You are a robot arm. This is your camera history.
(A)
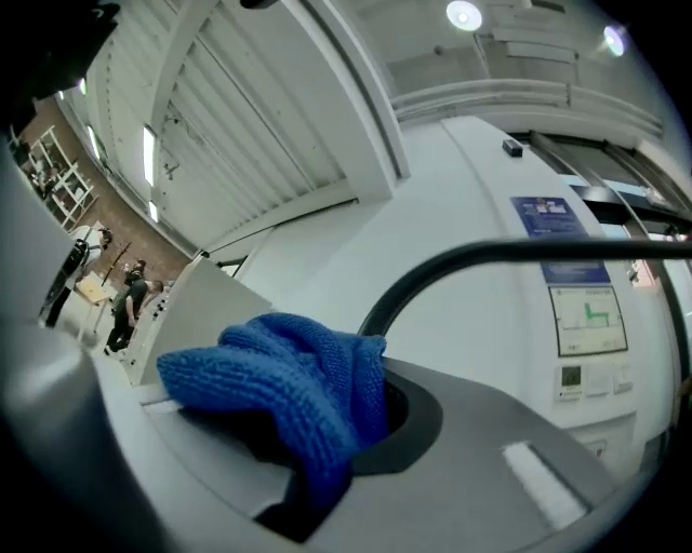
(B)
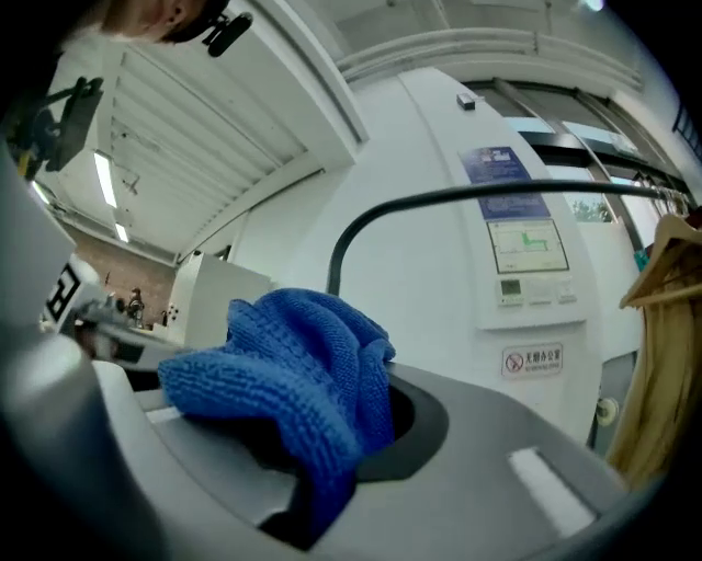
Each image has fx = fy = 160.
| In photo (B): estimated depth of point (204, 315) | 0.595 meters |
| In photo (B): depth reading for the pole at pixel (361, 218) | 0.290 meters |
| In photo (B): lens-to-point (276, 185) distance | 1.283 meters |
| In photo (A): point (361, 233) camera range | 0.872 meters |
